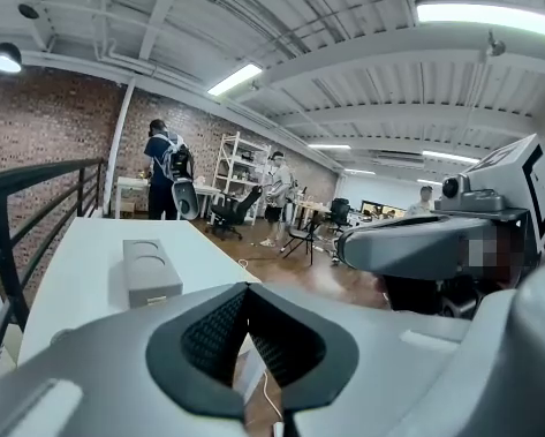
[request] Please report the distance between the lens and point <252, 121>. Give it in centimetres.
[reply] 397.7 centimetres or so.
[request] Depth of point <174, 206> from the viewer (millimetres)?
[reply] 1809 millimetres from the camera.
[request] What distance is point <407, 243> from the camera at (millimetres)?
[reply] 96 millimetres from the camera.
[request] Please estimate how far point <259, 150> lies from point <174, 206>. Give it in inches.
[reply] Around 111.9 inches, point to point.
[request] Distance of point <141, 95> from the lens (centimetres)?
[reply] That's 215.2 centimetres.
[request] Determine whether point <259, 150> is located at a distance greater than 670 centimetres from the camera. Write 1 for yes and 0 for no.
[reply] 0
